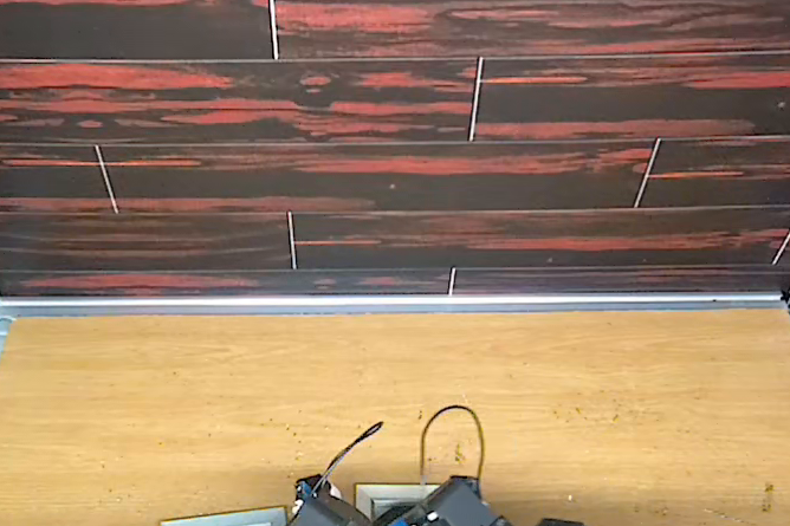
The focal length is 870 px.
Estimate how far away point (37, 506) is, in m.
1.032
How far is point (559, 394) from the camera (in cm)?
113.3
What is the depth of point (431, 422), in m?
0.756
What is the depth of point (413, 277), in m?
1.253
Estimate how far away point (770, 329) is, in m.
1.212
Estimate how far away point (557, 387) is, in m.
1.142
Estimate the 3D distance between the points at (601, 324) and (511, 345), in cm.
13.5
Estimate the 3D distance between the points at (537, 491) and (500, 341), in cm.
24.6
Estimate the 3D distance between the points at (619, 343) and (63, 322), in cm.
77.6
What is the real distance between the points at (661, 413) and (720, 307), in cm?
23.7
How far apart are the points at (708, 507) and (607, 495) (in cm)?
12.2
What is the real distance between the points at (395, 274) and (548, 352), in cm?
24.2
